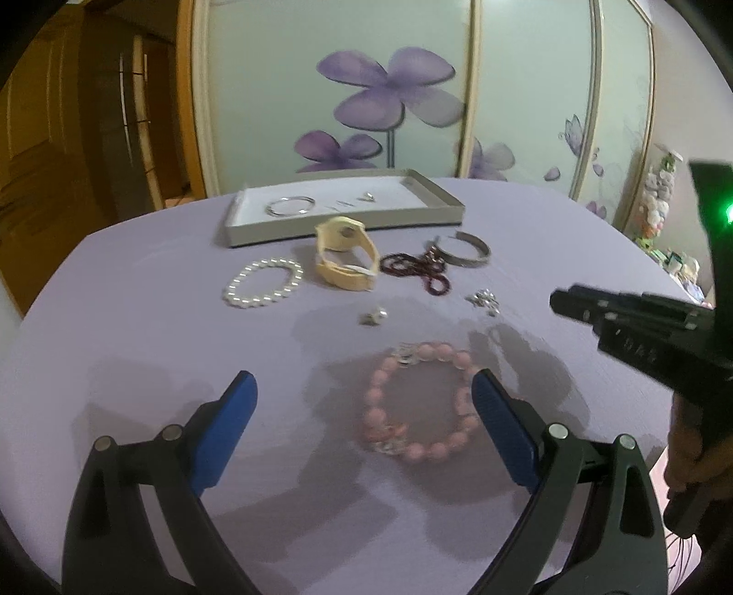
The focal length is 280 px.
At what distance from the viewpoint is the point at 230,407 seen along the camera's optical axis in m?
0.086

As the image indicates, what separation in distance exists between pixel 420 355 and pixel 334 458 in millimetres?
88

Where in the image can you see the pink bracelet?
(372,403)

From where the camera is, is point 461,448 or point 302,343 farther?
point 302,343

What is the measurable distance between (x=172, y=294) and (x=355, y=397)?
20.8 centimetres

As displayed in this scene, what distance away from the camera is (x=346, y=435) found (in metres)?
0.147

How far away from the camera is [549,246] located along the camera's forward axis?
0.336 metres

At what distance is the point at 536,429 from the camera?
6.9 centimetres

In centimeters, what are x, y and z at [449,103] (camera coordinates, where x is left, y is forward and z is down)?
(-27.1, 71.8, -62.9)

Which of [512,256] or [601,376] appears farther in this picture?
[512,256]

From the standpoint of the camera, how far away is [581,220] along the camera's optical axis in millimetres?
456

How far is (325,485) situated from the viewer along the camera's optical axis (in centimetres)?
12.3

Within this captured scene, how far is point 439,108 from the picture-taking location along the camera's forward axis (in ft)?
2.381

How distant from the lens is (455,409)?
0.515ft

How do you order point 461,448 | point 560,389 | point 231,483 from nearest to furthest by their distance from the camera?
point 231,483 → point 461,448 → point 560,389

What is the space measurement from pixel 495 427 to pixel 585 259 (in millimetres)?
380

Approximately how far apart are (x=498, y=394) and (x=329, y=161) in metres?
0.827

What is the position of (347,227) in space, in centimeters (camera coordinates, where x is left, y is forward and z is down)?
(1.7, 26.8, -6.9)
